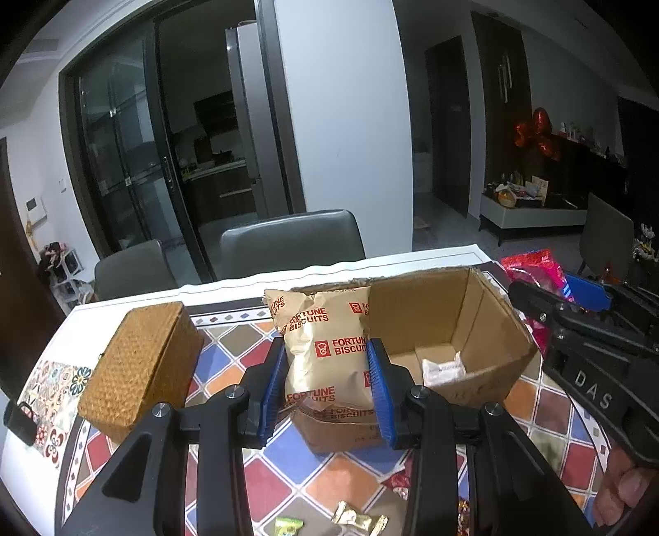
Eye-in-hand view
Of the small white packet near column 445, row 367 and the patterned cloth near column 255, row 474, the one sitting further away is the small white packet.
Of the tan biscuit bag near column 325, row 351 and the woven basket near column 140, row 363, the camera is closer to the tan biscuit bag.
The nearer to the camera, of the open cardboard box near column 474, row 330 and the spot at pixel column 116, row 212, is the open cardboard box near column 474, row 330.
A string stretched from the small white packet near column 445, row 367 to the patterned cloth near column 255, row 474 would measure 28.2 centimetres.
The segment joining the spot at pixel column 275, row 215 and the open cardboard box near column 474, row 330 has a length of 139.4 centimetres.
